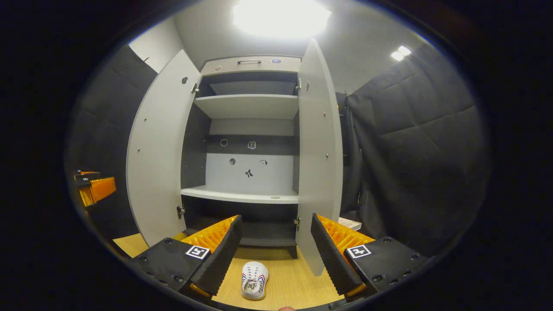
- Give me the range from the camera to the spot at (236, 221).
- The camera is 5.0 inches from the spot at (236, 221).
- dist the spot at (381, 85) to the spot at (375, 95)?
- Just about 4.4 inches.
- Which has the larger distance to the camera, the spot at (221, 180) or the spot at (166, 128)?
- It would be the spot at (221, 180).
